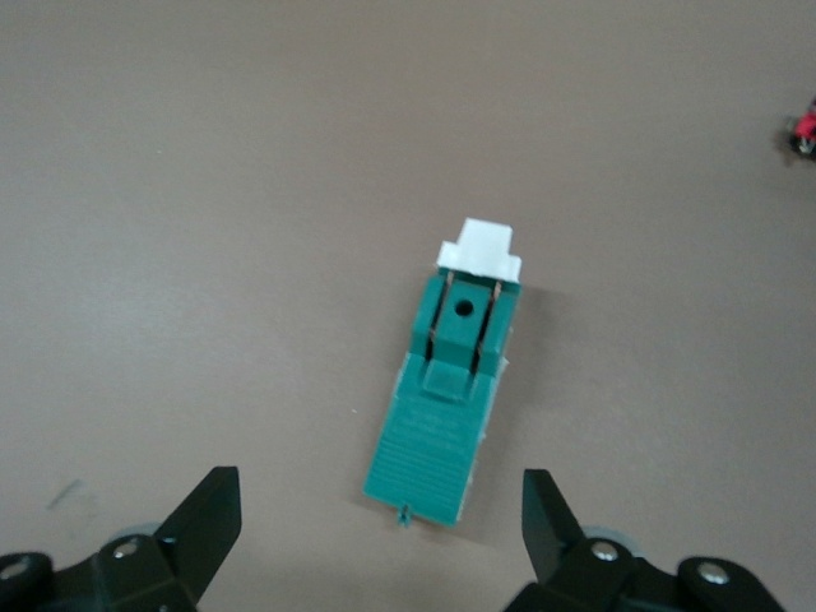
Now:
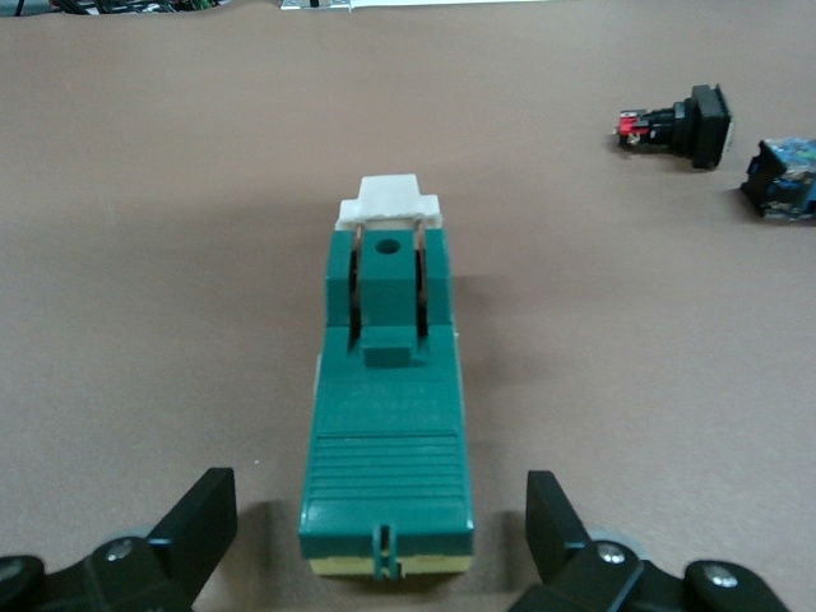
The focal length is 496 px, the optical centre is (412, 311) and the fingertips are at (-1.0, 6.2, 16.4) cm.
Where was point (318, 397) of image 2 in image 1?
[392, 405]
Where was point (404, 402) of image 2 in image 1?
[441, 430]
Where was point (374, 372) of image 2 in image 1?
[429, 401]
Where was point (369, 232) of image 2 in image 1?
[458, 280]
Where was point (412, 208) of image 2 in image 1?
[495, 270]
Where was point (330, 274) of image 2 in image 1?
[416, 324]
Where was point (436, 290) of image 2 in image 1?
[487, 357]
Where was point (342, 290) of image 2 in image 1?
[422, 338]
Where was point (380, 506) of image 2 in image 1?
[407, 493]
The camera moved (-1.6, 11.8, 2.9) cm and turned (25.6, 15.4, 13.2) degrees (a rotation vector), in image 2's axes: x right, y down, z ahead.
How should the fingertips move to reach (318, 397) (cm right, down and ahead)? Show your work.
Same point in image 1: (392, 405)
Lens distortion: small
Without the rotation = (392, 405) rotated by (-25.6, -15.4, -13.2) degrees = (291, 708)
Shift in y = 708 − 397 = 311 px
Pixels from centre = 708 − 311 = 397 px
Depth = (focal length × move down − pixels from centre × move ahead) ÷ shift = (496 × 11.8 − 397 × 2.9) ÷ 311 = (5852.8 − 1151.3) ÷ 311 = 4701.5 ÷ 311 = 15.1 cm
Right of the camera = (x − centre x) × depth ÷ focal length = (318 − 412) × 15.1 ÷ 496 = -2.9 cm
Down from the camera = (y − centre y) × depth ÷ focal length = (397 − 311) × 15.1 ÷ 496 = 2.6 cm
From the fingertips = (right, down, depth) − fingertips = (-2.9, 2.6, 15.1) − (-1.0, 6.2, 16.4) = (-1.9, -3.6, -1.3) cm
Between the fingers? no
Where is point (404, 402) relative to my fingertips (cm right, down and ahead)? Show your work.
Same point in image 1: (441, 430)
Lens distortion: small
Without the rotation = (441, 430) rotated by (-25.6, -15.4, -13.2) degrees = (360, 721)
Shift in y = 721 − 402 = 319 px
Pixels from centre = 721 − 311 = 410 px
Depth = (focal length × move down − pixels from centre × move ahead) ÷ shift = (496 × 11.8 − 410 × 2.9) ÷ 319 = (5852.8 − 1189) ÷ 319 = 4663.8 ÷ 319 = 14.6 cm
Right of the camera = (x − centre x) × depth ÷ focal length = (404 − 412) × 14.6 ÷ 496 = -0.2 cm
Down from the camera = (y − centre y) × depth ÷ focal length = (402 − 311) × 14.6 ÷ 496 = 2.7 cm
From the fingertips = (right, down, depth) − fingertips = (-0.2, 2.7, 14.6) − (-1.0, 6.2, 16.4) = (0.8, -3.5, -1.8) cm
Between the fingers? no
